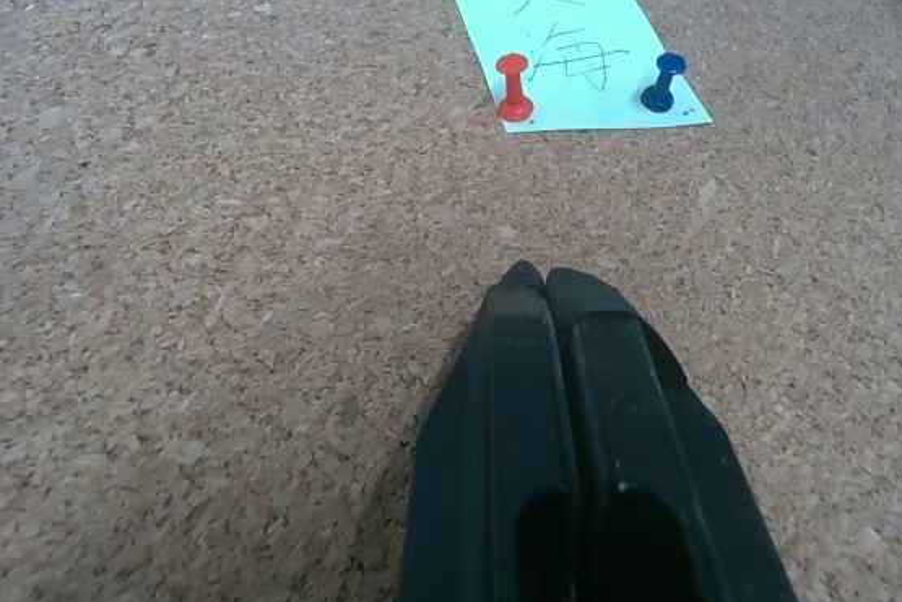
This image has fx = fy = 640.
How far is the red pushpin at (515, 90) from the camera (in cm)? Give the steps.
True size ≈ 1.4 cm
Opposite edges: (514, 54), (516, 120)
Apparent size = √((516 − 514)² + (120 − 54)²) = 66 px
Distance from the camera = focal length × true size ÷ apparent size = 640 × 1.4 ÷ 66 = 13.6 cm
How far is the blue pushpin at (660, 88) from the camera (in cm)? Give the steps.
True size ≈ 1.3 cm
Opposite edges: (652, 111), (673, 54)
Apparent size = √((673 − 652)² + (111 − 54)²) = 61 px
Distance from the camera = focal length × true size ÷ apparent size = 640 × 1.3 ÷ 61 = 13.6 cm
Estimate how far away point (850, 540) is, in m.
0.091
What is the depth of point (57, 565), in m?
0.073
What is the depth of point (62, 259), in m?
0.099
